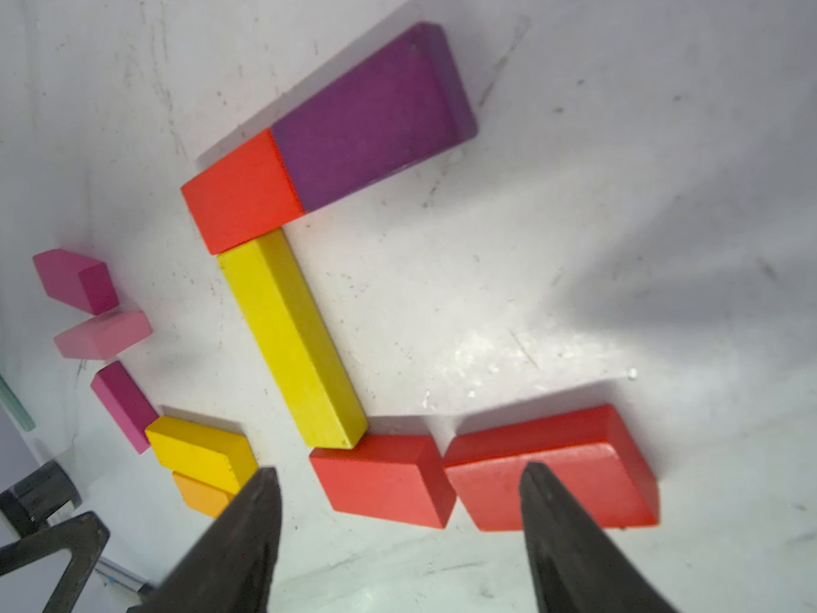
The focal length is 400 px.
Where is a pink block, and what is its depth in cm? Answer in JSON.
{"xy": [72, 275], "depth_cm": 24.0}
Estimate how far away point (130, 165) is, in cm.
19.8
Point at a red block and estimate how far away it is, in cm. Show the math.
Location: (386, 479)
Edges: (376, 517), (389, 436)
Apparent size = √((389 − 376)² + (517 − 436)²) = 82 px
Physical size ≈ 3.5 cm
Depth = focal length × physical size ÷ apparent size = 400 × 3.5 ÷ 82 = 17.1 cm
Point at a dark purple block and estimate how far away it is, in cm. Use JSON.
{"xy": [390, 114], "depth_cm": 10.7}
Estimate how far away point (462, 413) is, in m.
0.150
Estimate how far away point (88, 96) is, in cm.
19.5
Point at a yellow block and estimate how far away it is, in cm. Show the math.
Location: (259, 265)
Edges: (248, 242), (344, 448)
Apparent size = √((344 − 248)² + (448 − 242)²) = 227 px
Physical size ≈ 8.8 cm
Depth = focal length × physical size ÷ apparent size = 400 × 8.8 ÷ 227 = 15.5 cm
